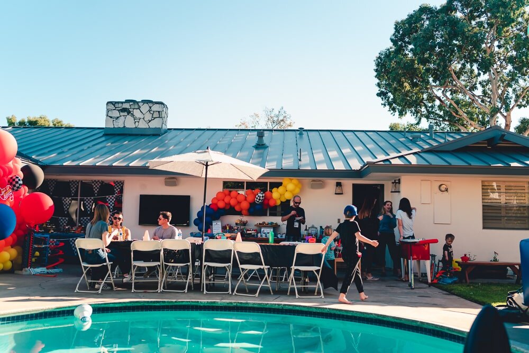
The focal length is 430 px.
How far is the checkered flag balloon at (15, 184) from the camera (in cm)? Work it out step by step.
Edges: (15, 175), (15, 191)
Physical size: about 30.2 cm
Apparent size = 191 - 175 = 16 px
Depth = focal length * physical size / apparent size = 430 * 30.2 / 16 = 811.6 cm
